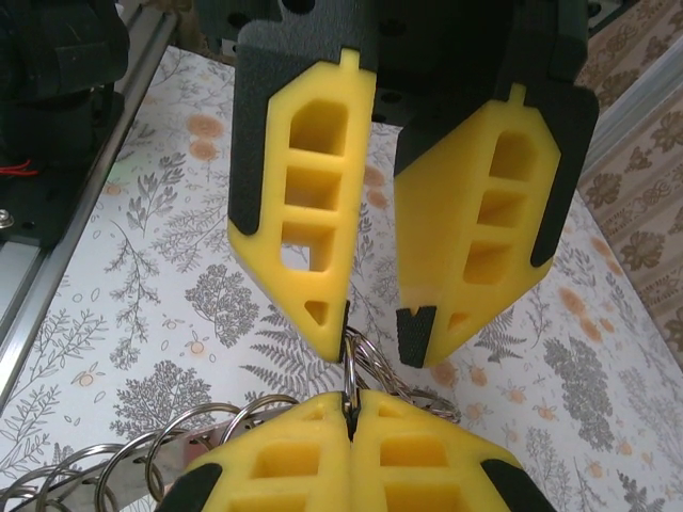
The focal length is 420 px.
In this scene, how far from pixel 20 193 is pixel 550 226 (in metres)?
0.37

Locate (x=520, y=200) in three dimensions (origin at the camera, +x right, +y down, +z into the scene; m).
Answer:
(0.040, -0.013, 0.094)

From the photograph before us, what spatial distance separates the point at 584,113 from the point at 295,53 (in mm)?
64

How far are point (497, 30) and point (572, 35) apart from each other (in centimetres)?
1.5

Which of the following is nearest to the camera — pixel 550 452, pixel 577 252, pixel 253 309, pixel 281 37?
pixel 281 37

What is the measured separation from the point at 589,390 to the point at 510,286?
1.441ft

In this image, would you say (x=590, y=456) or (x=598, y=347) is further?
(x=598, y=347)

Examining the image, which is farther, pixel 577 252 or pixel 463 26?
pixel 577 252

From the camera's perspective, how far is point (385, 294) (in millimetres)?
414

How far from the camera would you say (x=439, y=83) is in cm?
11.4

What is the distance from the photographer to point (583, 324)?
514 mm

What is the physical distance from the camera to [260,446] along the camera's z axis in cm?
7.0

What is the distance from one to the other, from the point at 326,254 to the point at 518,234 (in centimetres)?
4.4

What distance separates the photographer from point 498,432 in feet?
1.21

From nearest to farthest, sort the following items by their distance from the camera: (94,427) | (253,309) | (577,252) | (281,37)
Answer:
(281,37) → (94,427) → (253,309) → (577,252)

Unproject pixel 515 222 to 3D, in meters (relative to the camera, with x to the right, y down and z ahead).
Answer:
(0.039, -0.008, 0.095)

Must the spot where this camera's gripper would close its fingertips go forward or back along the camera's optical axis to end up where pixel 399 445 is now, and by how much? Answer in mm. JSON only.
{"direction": "back", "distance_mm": 21}

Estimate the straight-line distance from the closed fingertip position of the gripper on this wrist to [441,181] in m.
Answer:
0.06

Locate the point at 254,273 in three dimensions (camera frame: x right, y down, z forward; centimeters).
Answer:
(-1.8, 0.4, 8.5)

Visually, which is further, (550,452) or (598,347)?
(598,347)

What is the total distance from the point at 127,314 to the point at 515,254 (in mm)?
289

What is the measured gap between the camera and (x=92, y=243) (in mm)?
324

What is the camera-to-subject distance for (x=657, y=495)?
397mm

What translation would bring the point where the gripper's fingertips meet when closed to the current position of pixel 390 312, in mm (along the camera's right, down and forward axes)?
(43, 19, 310)

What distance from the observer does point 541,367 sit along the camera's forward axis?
1.444ft

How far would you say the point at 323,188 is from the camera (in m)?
0.09

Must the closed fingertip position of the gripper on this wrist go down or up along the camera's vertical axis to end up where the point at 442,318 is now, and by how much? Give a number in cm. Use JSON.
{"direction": "up", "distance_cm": 2.1}
